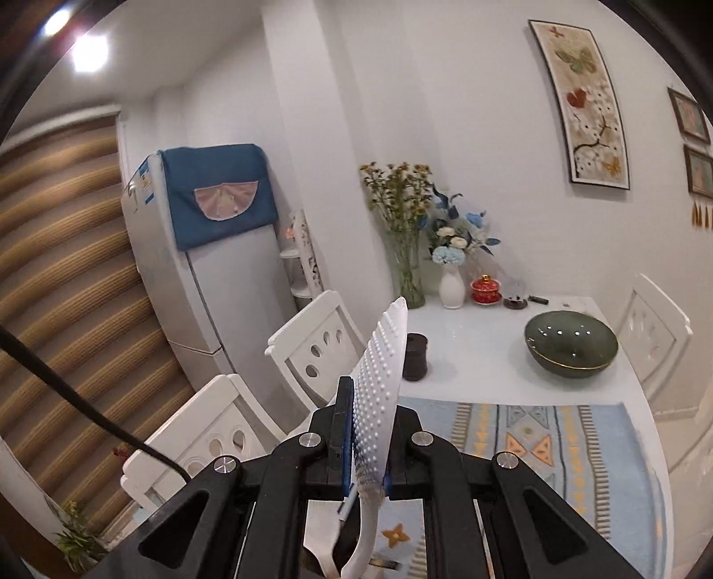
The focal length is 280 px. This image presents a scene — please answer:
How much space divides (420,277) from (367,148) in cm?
51.9

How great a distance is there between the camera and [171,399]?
1299 mm

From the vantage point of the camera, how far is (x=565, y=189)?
668 mm

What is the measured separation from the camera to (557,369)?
476 millimetres

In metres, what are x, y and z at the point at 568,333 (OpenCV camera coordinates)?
(0.568, 0.049, 0.582)

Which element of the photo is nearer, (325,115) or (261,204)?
(325,115)

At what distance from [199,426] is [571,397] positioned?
78.7 cm

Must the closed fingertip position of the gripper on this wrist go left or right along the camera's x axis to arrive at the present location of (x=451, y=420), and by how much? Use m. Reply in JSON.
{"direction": "right", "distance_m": 0.188}

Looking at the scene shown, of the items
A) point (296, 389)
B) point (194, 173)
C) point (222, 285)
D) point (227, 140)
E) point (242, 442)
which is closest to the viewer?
point (242, 442)

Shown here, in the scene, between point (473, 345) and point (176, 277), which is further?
point (176, 277)

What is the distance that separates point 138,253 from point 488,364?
1.48 metres

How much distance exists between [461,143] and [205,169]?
37.14 inches

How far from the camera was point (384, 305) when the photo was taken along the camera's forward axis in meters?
0.99

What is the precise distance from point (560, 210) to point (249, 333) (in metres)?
1.31

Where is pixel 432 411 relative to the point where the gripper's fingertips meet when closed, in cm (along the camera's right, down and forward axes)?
(15.8, 16.7, 41.6)

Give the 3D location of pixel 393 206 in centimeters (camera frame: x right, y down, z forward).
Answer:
(12.0, -36.8, 87.2)

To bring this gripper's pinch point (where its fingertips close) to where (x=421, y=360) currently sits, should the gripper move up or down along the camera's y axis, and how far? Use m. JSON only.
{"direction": "down", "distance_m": 0.070}

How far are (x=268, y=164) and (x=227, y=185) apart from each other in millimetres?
273

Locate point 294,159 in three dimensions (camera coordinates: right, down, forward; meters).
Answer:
(-0.225, -0.556, 0.845)

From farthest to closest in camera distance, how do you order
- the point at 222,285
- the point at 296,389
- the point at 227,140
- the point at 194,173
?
the point at 227,140
the point at 222,285
the point at 194,173
the point at 296,389

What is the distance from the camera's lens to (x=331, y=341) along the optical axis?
839 millimetres

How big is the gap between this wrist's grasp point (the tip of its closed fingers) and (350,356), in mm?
763

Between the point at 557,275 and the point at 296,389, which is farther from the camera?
the point at 557,275

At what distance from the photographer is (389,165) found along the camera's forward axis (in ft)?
2.38

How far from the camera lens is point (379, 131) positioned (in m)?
0.84

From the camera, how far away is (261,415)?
583 millimetres

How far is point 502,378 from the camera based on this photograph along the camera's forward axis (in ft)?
1.90
